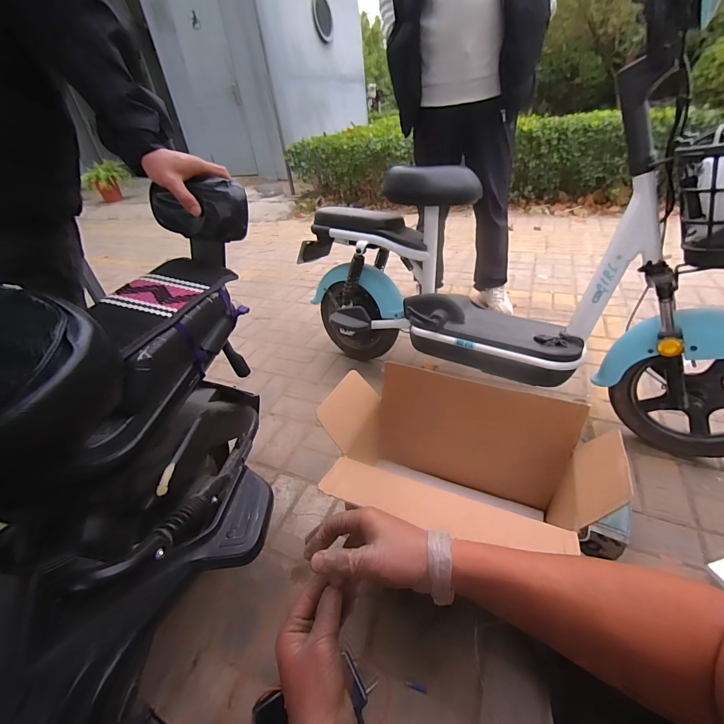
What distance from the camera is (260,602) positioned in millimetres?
724

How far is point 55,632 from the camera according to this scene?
0.424 metres

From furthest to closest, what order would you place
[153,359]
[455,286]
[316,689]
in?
[455,286], [153,359], [316,689]

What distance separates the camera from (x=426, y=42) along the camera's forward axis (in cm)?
112.2

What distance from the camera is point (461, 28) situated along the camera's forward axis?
3.395ft

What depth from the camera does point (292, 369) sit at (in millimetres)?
1438

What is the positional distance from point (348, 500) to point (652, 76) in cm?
98.2

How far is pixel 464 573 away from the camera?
0.305 meters

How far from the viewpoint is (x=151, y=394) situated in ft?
1.617

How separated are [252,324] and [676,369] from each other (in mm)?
1587

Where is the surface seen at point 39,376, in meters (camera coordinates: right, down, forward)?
(-0.264, 0.012, 0.289)

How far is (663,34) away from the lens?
2.097 feet

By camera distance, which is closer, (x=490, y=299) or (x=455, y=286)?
(x=490, y=299)

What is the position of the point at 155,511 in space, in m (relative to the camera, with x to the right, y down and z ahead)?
(-0.333, 0.242, 0.570)

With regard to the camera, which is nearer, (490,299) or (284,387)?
(284,387)

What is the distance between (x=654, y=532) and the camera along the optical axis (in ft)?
2.567

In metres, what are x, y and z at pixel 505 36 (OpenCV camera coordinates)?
(0.435, -0.985, 1.069)

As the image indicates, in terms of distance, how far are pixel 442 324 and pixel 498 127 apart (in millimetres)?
734

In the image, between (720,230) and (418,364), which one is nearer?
(720,230)

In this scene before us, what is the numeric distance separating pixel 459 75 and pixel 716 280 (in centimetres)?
157.0

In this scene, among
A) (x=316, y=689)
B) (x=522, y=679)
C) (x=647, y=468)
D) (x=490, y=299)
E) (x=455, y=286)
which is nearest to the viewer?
(x=316, y=689)

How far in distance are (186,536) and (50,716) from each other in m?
0.232

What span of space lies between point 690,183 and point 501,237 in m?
0.819
